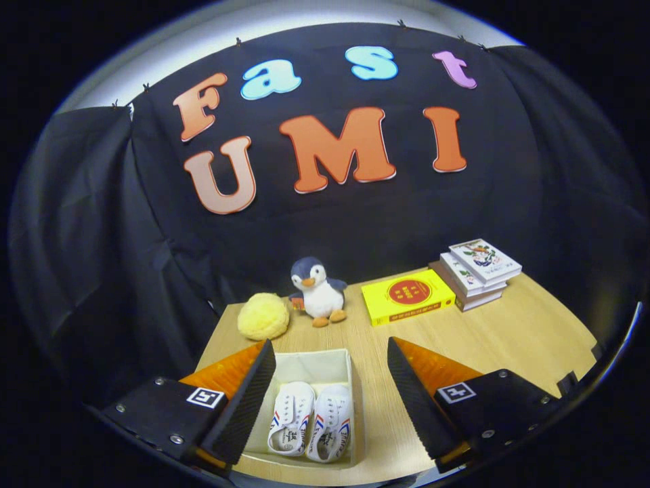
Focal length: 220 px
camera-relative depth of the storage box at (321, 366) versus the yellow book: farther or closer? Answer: closer
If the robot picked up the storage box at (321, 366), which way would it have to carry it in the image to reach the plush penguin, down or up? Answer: up
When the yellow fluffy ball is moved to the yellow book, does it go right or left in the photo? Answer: right
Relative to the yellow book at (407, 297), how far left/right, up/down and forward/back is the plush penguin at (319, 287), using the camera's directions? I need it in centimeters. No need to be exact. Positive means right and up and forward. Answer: [-26, 4, -1]
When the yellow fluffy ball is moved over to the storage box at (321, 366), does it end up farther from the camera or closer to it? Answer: closer
